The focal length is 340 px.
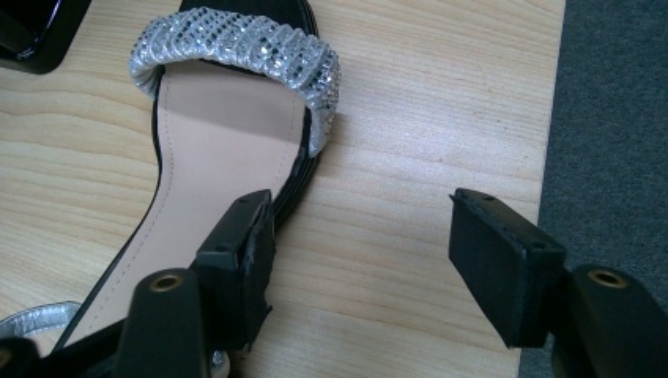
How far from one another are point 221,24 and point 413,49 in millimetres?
94

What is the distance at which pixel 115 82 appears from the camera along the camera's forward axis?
18.9cm

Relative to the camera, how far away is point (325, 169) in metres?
0.163

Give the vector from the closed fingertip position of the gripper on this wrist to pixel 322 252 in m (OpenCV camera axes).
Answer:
(-0.014, 0.020, 0.042)

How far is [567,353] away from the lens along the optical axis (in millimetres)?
65

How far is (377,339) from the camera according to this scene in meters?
0.143

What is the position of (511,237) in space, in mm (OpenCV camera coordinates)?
(39, 10, 75)

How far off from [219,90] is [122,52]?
0.256 feet

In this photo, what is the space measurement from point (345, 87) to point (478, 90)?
64 millimetres

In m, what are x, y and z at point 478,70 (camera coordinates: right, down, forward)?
(0.071, -0.059, 0.167)

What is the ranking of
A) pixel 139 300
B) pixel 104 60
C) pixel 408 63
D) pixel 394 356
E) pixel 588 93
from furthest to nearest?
pixel 588 93 > pixel 104 60 > pixel 408 63 > pixel 394 356 > pixel 139 300

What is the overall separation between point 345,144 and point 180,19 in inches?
3.46

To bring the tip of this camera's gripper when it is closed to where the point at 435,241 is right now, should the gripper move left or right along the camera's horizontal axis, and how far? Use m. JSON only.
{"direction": "right", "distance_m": 0.036}

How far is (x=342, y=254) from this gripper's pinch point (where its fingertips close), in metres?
0.046

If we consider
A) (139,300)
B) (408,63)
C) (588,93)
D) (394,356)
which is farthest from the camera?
(588,93)

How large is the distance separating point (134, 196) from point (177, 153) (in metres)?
0.038

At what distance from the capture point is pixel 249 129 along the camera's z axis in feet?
0.511

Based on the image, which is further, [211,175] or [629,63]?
[629,63]

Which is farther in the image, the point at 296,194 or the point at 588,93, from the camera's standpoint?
the point at 588,93

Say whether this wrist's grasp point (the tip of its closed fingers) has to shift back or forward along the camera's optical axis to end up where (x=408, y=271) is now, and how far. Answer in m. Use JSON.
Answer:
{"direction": "forward", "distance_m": 0.036}

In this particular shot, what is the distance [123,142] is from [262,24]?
0.104 metres

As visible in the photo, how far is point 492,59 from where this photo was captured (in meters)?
0.167

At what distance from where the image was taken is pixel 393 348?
5.56 inches

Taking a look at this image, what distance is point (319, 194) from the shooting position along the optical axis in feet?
0.527

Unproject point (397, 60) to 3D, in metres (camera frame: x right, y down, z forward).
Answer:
(0.033, -0.066, 0.173)

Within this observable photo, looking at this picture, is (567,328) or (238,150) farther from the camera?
(238,150)

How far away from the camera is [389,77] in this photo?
0.171 metres
